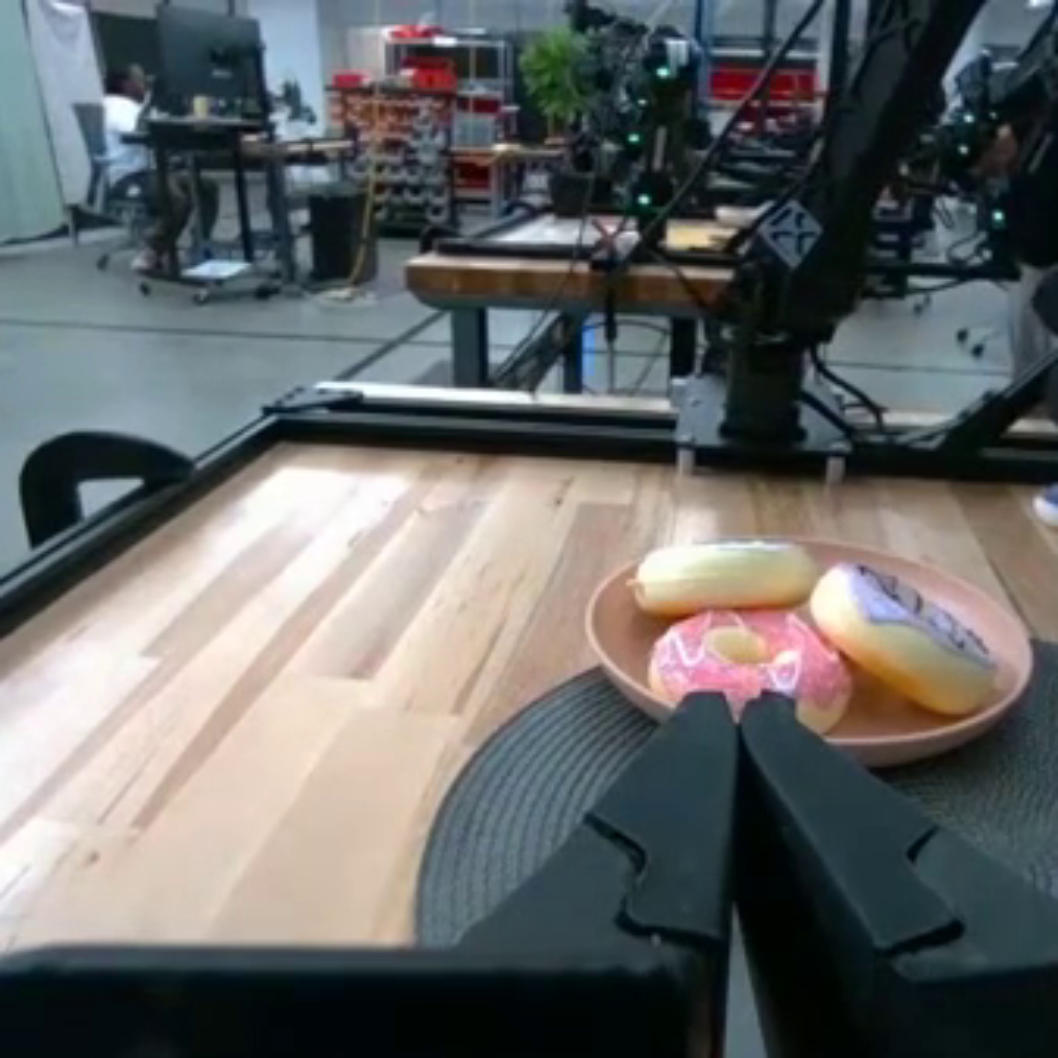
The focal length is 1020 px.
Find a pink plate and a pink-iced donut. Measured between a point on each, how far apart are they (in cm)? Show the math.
Pink plate: pixel (890, 734), depth ≈ 39.7 cm
Pink-iced donut: pixel (740, 655), depth ≈ 40.2 cm
Offset across the image ≈ 6.6 cm
Depth offset = 40.2 − 39.7 = 0.5 cm
Straight-line distance = √(offset across the image² + depth offset²) = √(6.6² + 0.5²) = 6.6 cm
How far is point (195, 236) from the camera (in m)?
4.622
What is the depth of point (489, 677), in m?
0.456
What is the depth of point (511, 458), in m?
0.745
